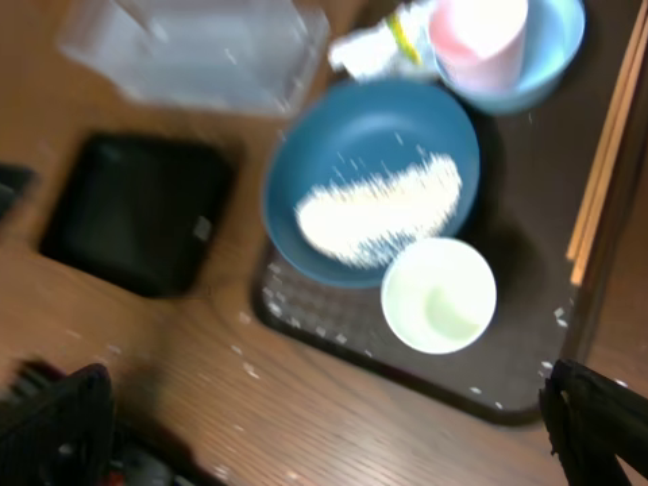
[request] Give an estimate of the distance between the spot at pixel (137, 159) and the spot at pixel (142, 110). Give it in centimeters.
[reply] roughly 8.5 centimeters
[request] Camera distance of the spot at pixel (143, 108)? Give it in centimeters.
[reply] roughly 62.9 centimeters
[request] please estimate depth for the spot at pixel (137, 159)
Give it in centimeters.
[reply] roughly 59.9 centimeters
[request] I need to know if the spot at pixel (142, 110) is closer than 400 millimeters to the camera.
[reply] no
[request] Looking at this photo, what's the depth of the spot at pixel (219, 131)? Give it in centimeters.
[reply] roughly 55.1 centimeters
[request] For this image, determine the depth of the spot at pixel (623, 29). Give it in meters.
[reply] roughly 0.376 meters
